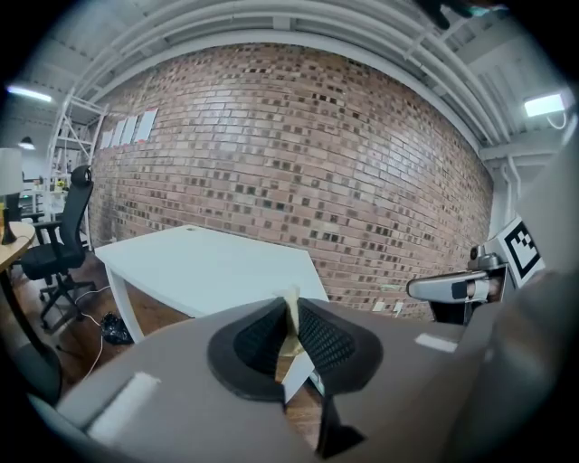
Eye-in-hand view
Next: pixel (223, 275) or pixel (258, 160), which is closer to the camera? Pixel (223, 275).
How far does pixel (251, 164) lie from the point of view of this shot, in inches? Approx. 29.7 inches.
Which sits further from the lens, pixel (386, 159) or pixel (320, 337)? Pixel (386, 159).
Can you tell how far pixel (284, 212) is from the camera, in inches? Approx. 31.8 inches.
